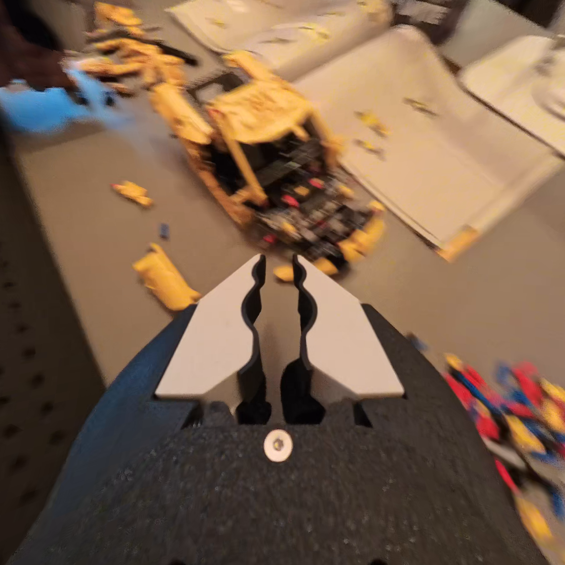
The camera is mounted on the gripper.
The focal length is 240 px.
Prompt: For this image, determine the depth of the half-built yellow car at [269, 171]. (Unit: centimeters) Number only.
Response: 20.0

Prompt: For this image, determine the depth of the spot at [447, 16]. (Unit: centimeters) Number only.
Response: 29.6

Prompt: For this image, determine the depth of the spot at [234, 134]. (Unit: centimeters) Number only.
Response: 18.2

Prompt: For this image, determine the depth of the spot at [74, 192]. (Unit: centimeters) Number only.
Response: 24.5

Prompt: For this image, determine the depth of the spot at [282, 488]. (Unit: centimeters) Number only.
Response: 4.4

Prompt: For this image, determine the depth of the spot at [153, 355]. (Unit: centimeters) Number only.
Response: 7.4

